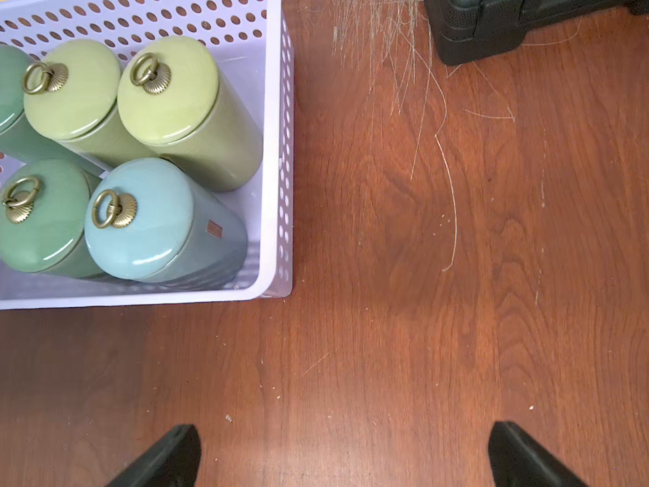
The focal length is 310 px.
To extend this photo's scene beyond the gripper, continuing away from the tea canister at (185, 114), should I add canvas on the right or left edge?
Options: left | right

right

If a robot that mixes up left and right were told to grab the one on the right in this view, which of the tea canister at (185, 114) or the green canister at (70, 84) would it grab?
Options: the tea canister | the green canister

the green canister

Going by the picture, should the green canister at (70, 84) be shifted right or left to make it less off-centre?
Options: left | right

right

